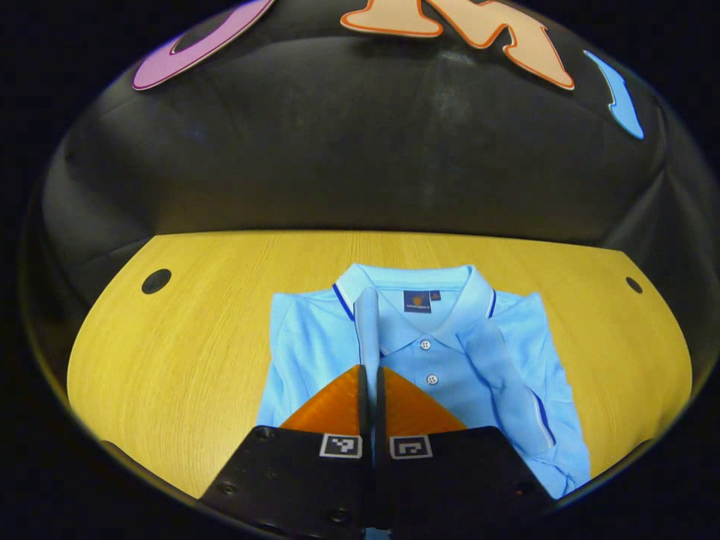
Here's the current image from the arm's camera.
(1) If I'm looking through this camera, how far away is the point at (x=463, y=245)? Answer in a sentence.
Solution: The depth is 30.6 cm.
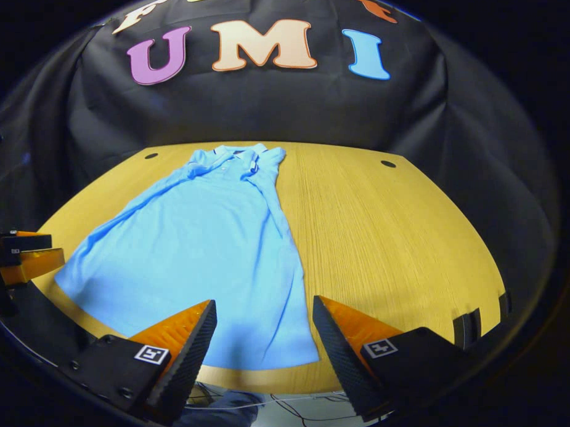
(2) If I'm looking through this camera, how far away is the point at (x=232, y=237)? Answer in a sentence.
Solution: The depth is 27.2 cm.
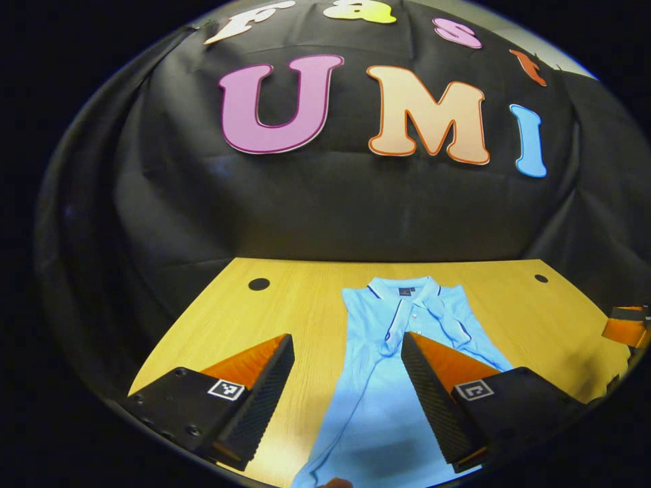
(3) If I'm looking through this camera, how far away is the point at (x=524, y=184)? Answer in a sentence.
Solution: The depth is 39.8 cm.
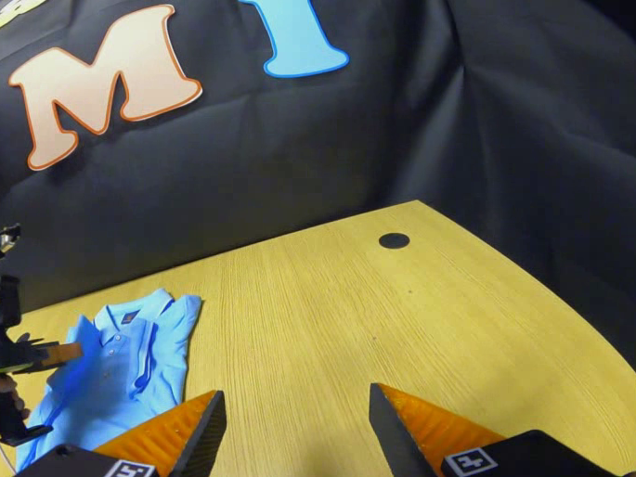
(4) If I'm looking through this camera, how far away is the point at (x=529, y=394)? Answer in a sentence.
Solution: The depth is 19.2 cm.
